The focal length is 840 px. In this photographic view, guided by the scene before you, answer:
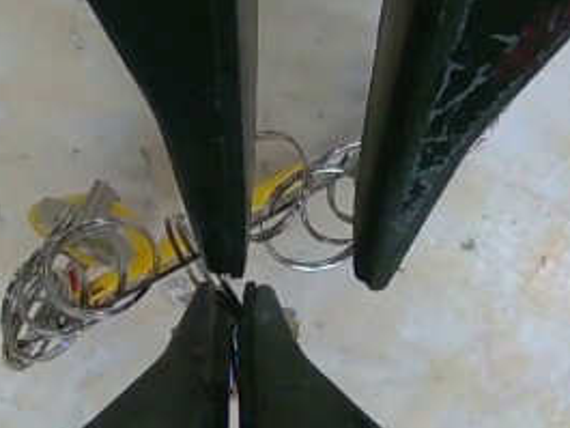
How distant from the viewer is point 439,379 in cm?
25.6

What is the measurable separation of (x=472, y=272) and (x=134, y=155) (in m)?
0.109

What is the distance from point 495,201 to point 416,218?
0.153 meters

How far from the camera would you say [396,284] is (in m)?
0.255

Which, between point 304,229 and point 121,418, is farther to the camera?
point 304,229

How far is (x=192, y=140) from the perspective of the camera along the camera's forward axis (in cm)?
8.9

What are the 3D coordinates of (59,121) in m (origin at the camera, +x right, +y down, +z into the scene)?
(-0.072, -0.029, 0.263)

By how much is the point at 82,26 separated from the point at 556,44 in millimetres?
208

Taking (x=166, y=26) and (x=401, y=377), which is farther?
(x=401, y=377)

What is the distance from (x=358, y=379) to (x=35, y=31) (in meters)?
0.148

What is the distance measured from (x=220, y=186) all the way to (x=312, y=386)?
2.6cm

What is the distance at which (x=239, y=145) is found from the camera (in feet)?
0.299

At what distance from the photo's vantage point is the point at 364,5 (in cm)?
24.9

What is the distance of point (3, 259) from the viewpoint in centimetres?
26.9

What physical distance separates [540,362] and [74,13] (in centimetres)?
17.7

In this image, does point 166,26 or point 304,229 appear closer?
point 166,26

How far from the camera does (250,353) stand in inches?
4.45

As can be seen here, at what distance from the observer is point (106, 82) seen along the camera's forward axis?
0.854ft

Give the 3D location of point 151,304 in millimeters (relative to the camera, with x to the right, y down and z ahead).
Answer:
(-42, 28, 264)

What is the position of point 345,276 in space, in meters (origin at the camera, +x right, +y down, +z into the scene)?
(0.018, 0.019, 0.257)

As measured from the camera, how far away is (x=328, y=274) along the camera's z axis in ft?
0.844
